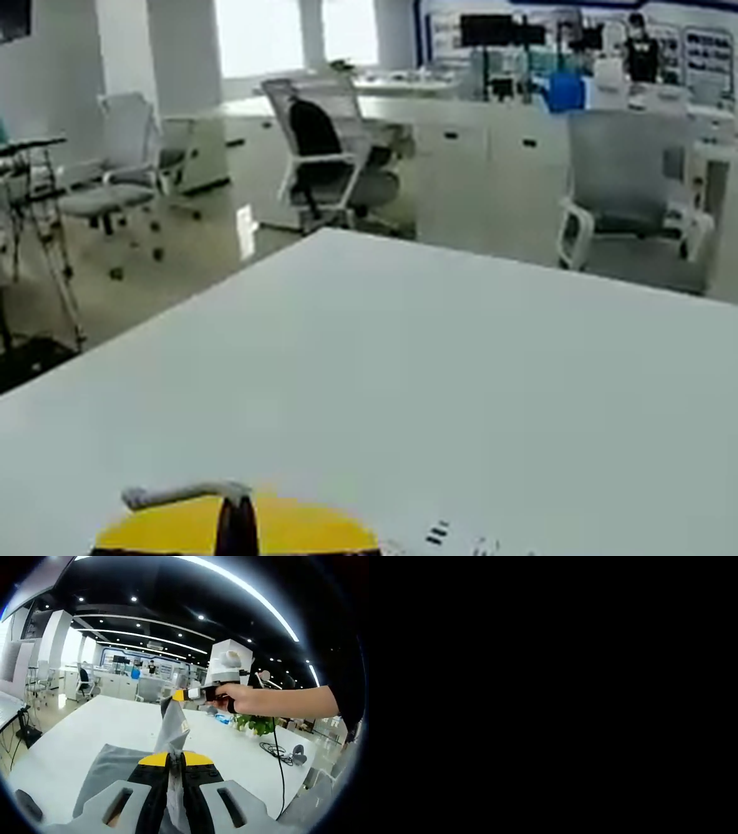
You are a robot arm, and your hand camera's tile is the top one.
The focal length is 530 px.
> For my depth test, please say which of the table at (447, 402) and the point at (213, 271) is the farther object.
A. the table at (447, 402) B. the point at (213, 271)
B
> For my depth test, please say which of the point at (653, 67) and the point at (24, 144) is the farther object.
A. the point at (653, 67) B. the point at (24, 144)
A
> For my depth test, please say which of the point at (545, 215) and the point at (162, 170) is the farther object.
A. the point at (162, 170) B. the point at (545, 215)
A
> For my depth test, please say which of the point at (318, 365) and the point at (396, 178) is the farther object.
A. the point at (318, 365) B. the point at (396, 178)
B
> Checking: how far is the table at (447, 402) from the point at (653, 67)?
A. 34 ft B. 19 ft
B
